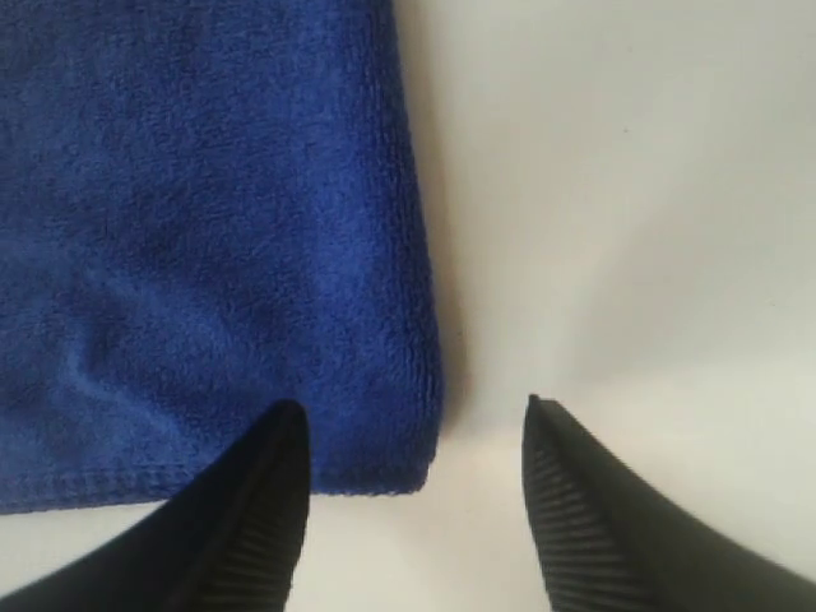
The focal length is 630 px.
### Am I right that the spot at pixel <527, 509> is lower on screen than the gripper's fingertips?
Yes.

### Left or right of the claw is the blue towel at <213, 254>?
Left.

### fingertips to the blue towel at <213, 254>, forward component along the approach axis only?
Roughly 3.5 cm.

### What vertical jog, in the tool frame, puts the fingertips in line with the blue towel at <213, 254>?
2.7 cm up.

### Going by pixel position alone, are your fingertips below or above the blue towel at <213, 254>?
Below.

